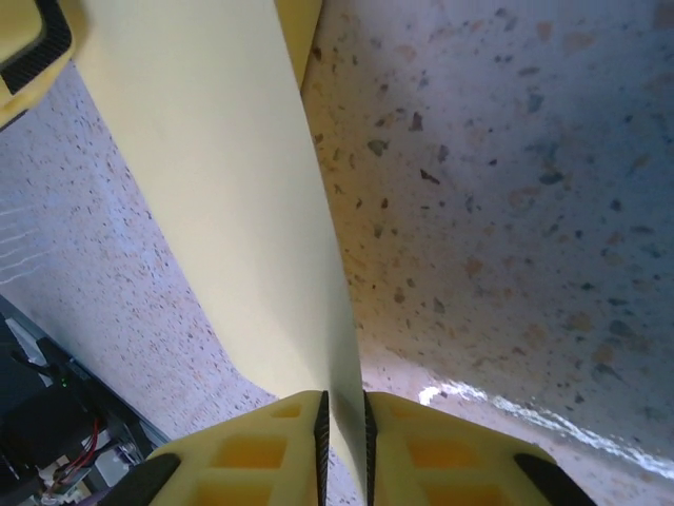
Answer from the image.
[request] Straight-line distance, the point at <430, 309> to the paper seen at <211, 190>? Use a full sentence.
[reply] The point at <430, 309> and the paper seen at <211, 190> are 2.7 inches apart.
[request] The paper seen at <211, 190> or the point at <420, 229>: which one is nearer the camera? Use a full sentence.
[reply] Between the paper seen at <211, 190> and the point at <420, 229>, the lens is nearest to the point at <420, 229>.
[request] What's the depth to the point at <136, 50>? Tell me briefly.
[reply] The depth of the point at <136, 50> is 4.3 inches.
[request] Quick one: depth of the point at <642, 109>? Use a full sentence.
[reply] In this image, the depth of the point at <642, 109> is roughly 2.1 inches.
[request] Is the point at <438, 318> less than 8 inches away from where the picture was taken? Reply YES or NO.
[reply] YES
[request] Next: depth of the point at <430, 309> minus depth of the point at <440, 431>. Use a full sentence.
[reply] The depth of the point at <430, 309> minus the depth of the point at <440, 431> comes out to 0.8 inches.
[request] distance between the point at <420, 229> and the point at <136, 50>? Use a full sentence.
[reply] The Euclidean distance from the point at <420, 229> to the point at <136, 50> measures 3.5 inches.
[request] What's the camera's distance to the point at <574, 471>? Use a full sentence.
[reply] Measured from the camera, the point at <574, 471> is 3.4 inches away.
